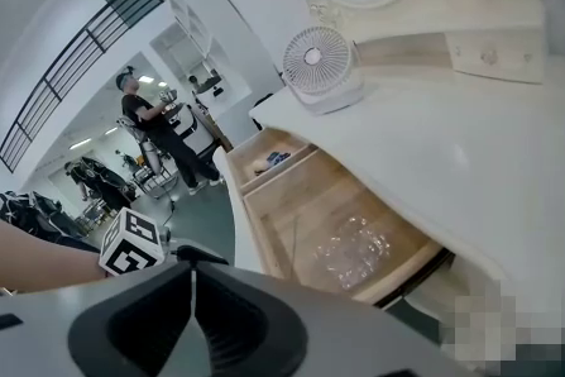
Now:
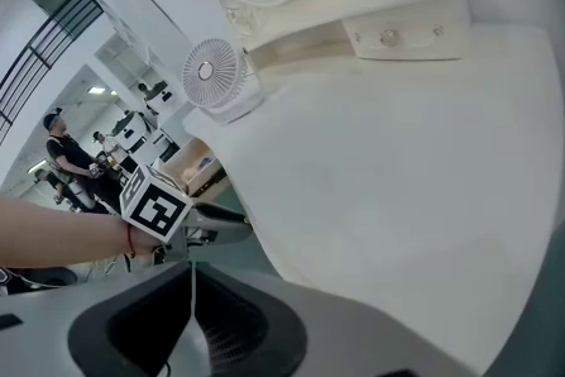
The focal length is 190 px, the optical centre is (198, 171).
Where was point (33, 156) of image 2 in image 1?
[77, 134]
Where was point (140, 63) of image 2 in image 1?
[195, 56]
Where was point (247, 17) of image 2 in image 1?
[333, 16]
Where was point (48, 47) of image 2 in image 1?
[104, 32]
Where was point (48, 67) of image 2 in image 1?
[103, 51]
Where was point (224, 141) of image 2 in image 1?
[323, 129]
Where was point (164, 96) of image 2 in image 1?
[216, 92]
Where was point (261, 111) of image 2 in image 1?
[362, 106]
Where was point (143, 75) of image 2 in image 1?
[192, 70]
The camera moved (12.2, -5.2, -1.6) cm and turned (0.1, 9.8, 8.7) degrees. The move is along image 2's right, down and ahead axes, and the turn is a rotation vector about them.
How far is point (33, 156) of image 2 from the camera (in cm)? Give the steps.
Same point in image 1: (77, 134)
Lens distortion: too large to triangulate
Depth ≈ 381.2 cm
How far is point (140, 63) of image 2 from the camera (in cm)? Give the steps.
Same point in image 1: (195, 56)
Lens distortion: too large to triangulate
Depth ≈ 358.8 cm
